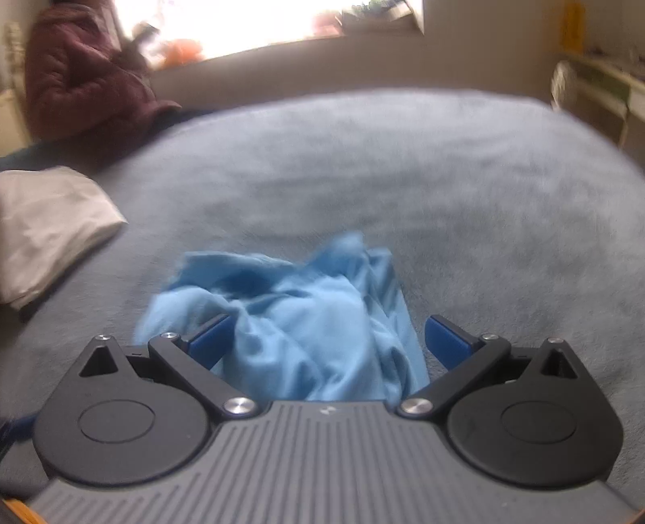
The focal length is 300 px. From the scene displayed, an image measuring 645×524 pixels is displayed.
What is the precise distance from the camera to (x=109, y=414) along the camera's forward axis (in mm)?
46

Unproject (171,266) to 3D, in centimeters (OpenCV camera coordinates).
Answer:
(-15.7, -0.2, 27.2)

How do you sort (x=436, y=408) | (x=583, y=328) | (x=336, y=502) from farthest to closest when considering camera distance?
(x=583, y=328) > (x=436, y=408) > (x=336, y=502)

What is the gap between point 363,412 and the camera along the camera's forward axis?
58mm

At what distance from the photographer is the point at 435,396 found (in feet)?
0.206

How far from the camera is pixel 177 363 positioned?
0.073 metres

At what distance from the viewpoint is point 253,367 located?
13.3 cm

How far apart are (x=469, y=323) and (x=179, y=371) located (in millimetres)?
187

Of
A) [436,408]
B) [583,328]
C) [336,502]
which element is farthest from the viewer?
[583,328]

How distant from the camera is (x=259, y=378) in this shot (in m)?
0.132

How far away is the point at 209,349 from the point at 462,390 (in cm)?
9.3

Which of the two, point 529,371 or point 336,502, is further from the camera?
point 529,371

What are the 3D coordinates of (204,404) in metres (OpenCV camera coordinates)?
(-0.029, 0.032, 0.061)

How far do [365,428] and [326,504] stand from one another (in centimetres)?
1.9

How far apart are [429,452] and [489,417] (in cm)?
1.6

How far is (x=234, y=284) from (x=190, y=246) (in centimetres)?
13.5

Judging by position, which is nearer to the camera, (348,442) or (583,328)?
(348,442)

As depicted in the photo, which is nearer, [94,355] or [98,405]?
[98,405]

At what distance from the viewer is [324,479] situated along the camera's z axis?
40 millimetres

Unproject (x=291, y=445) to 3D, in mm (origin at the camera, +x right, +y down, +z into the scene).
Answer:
(-7, 33, 48)

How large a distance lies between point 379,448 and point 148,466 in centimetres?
4.2

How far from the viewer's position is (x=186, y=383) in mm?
65

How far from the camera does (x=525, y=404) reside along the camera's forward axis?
0.169 feet
